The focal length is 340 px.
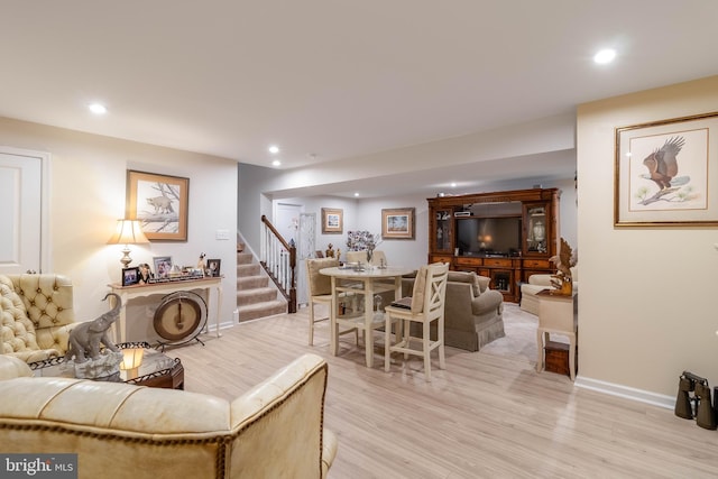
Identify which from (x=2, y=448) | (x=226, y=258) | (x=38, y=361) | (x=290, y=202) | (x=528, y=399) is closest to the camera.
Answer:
(x=2, y=448)

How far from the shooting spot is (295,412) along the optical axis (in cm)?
88

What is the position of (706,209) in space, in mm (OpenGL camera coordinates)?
(2556, 223, -2477)

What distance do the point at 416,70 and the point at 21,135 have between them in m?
3.89

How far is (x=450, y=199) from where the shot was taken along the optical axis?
24.0 feet

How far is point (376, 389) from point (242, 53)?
9.06 ft

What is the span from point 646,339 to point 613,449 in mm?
1075

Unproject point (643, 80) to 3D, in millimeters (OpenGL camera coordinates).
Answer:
(2112, 1183, -2498)

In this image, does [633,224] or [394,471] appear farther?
[633,224]

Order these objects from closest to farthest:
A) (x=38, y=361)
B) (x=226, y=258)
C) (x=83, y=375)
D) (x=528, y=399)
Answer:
1. (x=83, y=375)
2. (x=38, y=361)
3. (x=528, y=399)
4. (x=226, y=258)

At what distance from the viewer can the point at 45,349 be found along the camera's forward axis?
2658 millimetres

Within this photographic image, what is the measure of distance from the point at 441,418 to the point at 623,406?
57.9 inches

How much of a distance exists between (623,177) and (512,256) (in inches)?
161

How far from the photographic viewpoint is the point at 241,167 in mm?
6508

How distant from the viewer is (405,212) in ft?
27.8

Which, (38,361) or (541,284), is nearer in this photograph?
(38,361)

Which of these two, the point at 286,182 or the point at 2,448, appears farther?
the point at 286,182

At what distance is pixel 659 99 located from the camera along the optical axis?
103 inches

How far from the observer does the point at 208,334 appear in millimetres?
4602

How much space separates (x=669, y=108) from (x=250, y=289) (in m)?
5.64

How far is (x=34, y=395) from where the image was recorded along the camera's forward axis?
69 centimetres

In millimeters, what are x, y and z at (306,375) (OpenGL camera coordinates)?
(-144, -375, -930)

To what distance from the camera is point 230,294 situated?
5.03 m
